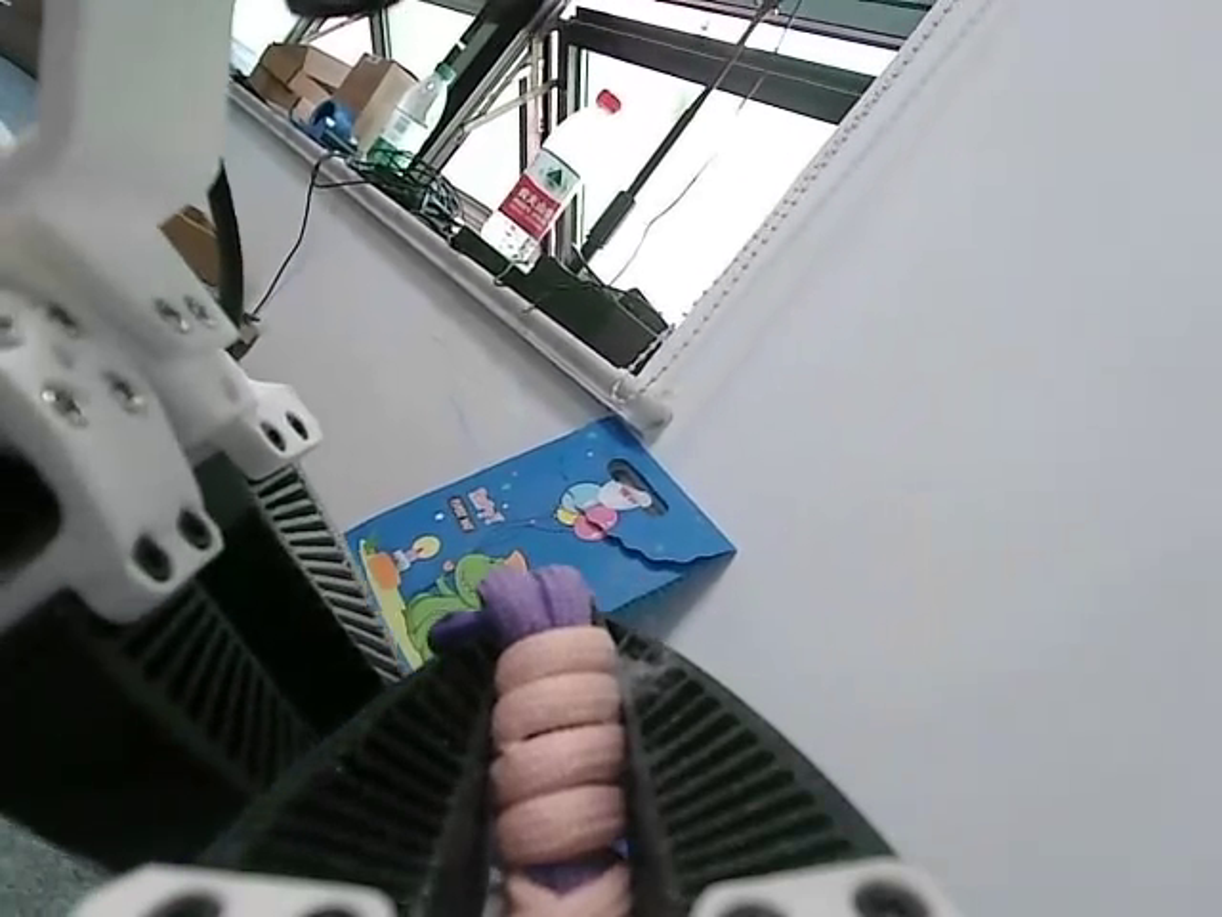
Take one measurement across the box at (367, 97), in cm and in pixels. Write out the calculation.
Real size ≈ 11.7 cm
Edges: (353, 118), (394, 61)
Size in pixels = √((394 - 353)² + (118 - 61)²) = 70 px
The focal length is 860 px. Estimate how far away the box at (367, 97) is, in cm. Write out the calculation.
Distance = focal length × real size / size in pixels = 860 × 11.7 / 70 = 143.7 cm
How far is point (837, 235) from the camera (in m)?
0.71
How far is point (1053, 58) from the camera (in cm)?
66.8
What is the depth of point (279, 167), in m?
1.38
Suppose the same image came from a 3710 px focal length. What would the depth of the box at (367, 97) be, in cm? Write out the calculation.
Distance = focal length × real size / size in pixels = 3710 × 11.7 / 70 = 620.1 cm
